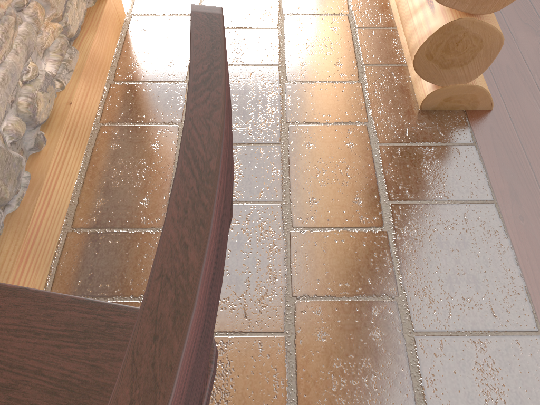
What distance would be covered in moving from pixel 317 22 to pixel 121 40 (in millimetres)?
1027

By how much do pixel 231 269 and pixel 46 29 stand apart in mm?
1133

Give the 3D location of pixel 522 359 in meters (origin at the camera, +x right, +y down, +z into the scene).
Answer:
(0.78, 0.49, 1.45)

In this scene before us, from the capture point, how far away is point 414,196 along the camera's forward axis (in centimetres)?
182

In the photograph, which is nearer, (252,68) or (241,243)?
(241,243)

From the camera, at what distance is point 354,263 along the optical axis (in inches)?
64.9

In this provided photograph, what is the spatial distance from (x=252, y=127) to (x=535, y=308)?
1266mm

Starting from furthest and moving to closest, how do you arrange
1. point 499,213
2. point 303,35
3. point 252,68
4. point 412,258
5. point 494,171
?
point 303,35, point 252,68, point 494,171, point 499,213, point 412,258

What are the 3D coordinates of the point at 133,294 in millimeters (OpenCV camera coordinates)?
(-461, 311, 1581)

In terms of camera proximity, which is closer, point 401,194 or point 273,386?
point 273,386

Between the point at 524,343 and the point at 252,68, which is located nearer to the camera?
the point at 524,343

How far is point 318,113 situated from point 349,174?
14.4 inches

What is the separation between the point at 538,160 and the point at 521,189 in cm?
19

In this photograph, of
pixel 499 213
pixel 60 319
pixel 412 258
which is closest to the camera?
pixel 60 319

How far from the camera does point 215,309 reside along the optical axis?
0.65 ft

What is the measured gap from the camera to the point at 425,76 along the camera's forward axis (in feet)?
6.39

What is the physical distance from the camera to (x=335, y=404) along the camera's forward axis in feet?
4.52

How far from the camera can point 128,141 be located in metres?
1.99

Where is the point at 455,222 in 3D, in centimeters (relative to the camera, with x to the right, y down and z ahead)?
(69, 7, 175)

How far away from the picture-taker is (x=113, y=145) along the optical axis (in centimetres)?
197

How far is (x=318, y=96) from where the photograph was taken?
84.6 inches

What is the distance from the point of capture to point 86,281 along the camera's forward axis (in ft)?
5.28

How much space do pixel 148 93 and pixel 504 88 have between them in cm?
166
